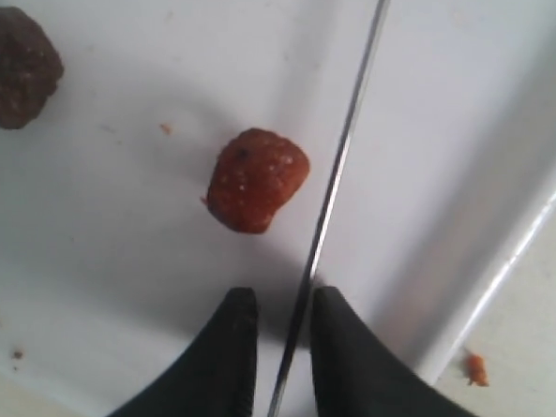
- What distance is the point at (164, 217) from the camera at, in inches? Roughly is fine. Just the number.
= 5
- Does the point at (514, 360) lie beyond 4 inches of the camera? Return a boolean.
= True
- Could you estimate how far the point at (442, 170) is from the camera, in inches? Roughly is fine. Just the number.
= 5
